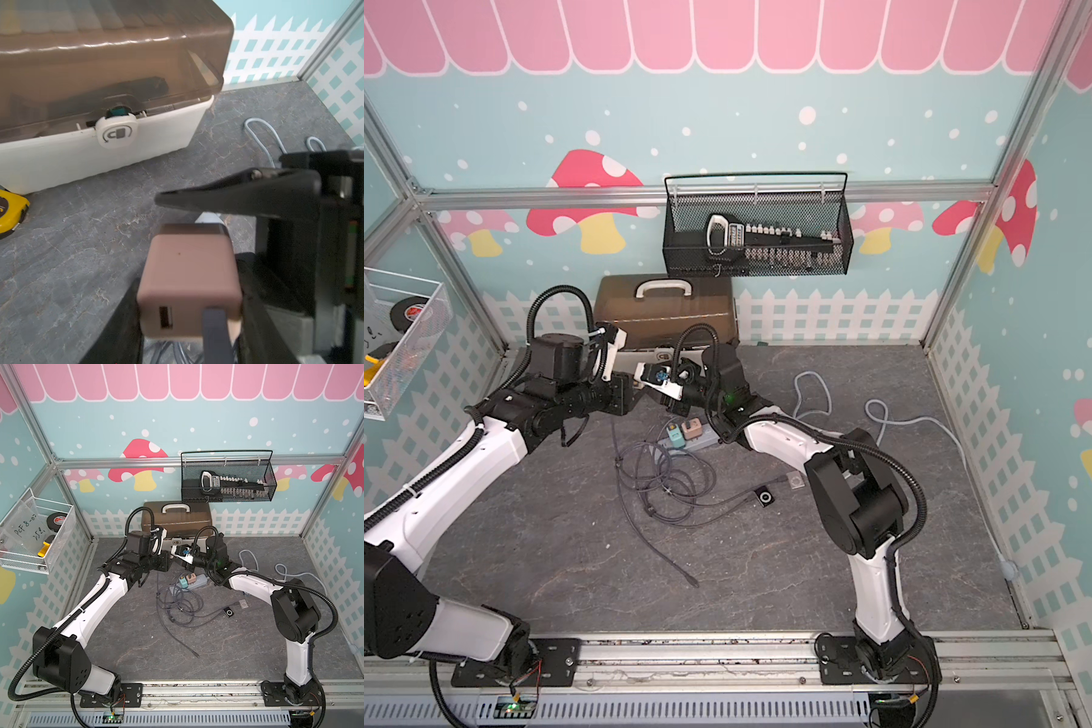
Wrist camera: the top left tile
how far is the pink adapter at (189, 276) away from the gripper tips 0.8 inches
